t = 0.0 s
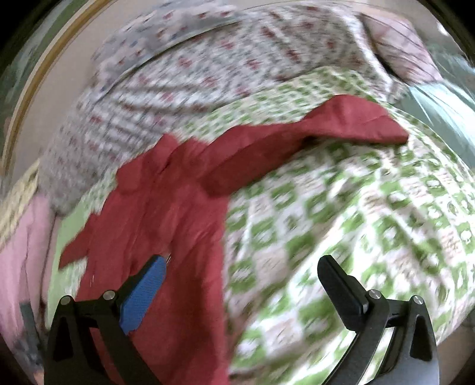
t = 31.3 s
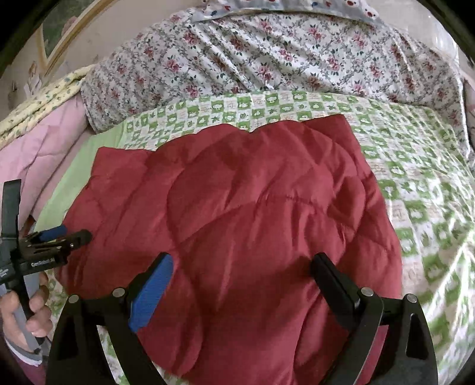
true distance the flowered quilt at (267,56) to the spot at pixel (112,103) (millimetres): 604
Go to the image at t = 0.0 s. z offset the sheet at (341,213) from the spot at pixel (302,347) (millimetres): 61
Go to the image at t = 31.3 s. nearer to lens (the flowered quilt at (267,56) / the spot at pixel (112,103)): flowered quilt at (267,56)
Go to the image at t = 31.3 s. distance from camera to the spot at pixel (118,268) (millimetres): 129
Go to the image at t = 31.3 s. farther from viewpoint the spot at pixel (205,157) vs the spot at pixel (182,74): spot at pixel (182,74)
